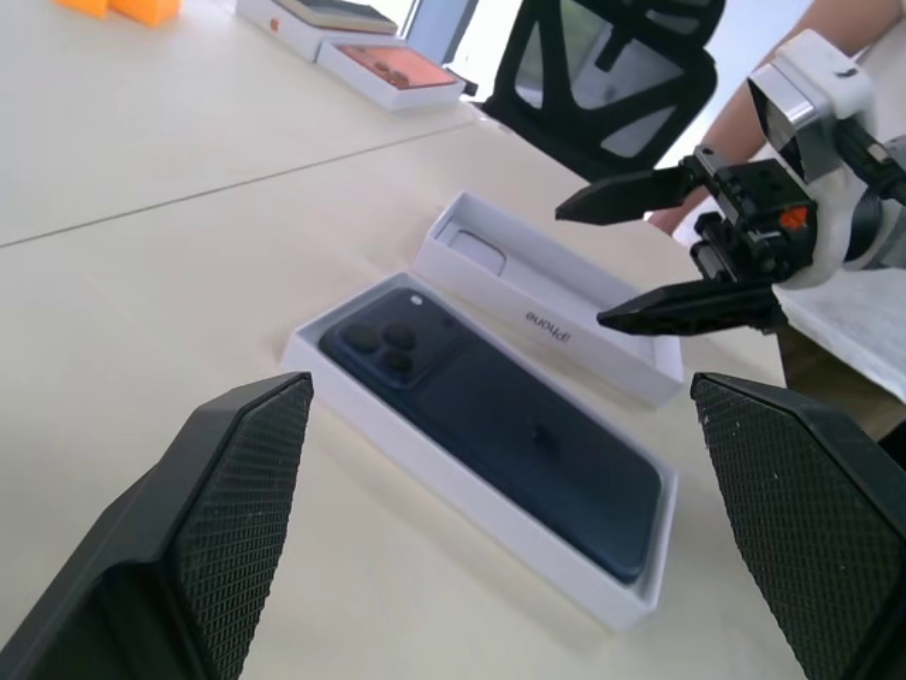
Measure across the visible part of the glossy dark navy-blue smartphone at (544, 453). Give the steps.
Physical span ~ 15.4 cm
Edge pixels: (355, 313), (650, 533)
Apparent span = sqrt((650 - 355)**2 + (533 - 313)**2) = 368 px
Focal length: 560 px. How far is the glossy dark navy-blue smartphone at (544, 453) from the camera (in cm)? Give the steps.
Distance from the camera = focal length * physical span / apparent span = 560 * 15.4 / 368 = 23.4 cm
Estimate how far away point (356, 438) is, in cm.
21.8
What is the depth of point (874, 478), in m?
0.064
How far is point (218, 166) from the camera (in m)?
0.309
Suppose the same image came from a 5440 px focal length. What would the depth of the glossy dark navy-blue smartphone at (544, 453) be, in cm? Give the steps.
Distance from the camera = focal length * physical span / apparent span = 5440 * 15.4 / 368 = 227.7 cm
